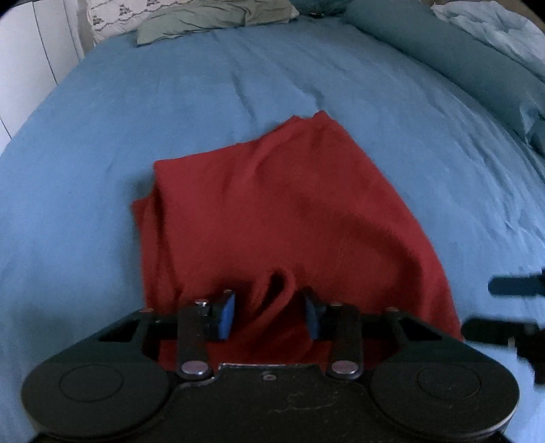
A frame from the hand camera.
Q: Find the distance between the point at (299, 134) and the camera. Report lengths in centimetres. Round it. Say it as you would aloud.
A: twenty-seven centimetres
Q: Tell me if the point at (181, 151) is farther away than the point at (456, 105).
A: nope
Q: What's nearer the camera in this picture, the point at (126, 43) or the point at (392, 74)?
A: the point at (392, 74)
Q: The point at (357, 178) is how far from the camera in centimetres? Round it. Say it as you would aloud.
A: twenty-two centimetres
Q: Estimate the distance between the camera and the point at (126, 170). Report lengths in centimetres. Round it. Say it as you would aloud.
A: twenty-six centimetres
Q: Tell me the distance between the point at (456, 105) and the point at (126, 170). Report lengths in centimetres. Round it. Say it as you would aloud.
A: sixty-four centimetres
